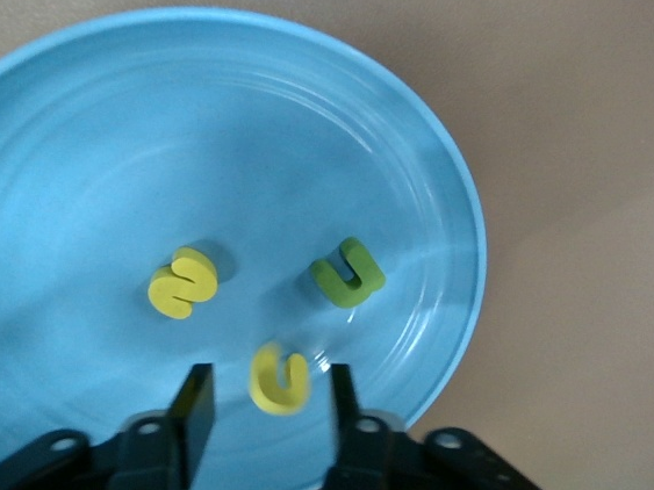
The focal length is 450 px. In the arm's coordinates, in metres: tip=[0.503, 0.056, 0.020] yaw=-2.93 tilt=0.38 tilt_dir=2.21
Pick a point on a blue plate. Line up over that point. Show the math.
Blue plate: at (237, 136)
Where the gripper would land: (269, 380)
Gap right in the image: about -0.004 m
Gap up in the image: about 0.087 m
Image right, in the arm's axes = (cos(yaw), sin(yaw)) = (cos(-2.93), sin(-2.93)) = (-0.978, -0.210)
Image up, in the arm's axes = (-sin(yaw), cos(yaw)) = (0.210, -0.978)
Move = gap right * image right + gap up * image up = -0.004 * (-0.978, -0.210) + 0.087 * (0.210, -0.978) = (0.022, -0.084) m
Target = tip + move = (0.503, 0.056) + (0.022, -0.084) = (0.525, -0.028) m
Length of the move = sqrt(0.022^2 + (-0.084)^2) = 0.087 m
Lined up before the move (within 0.02 m)? 0.087 >= 0.02, so no
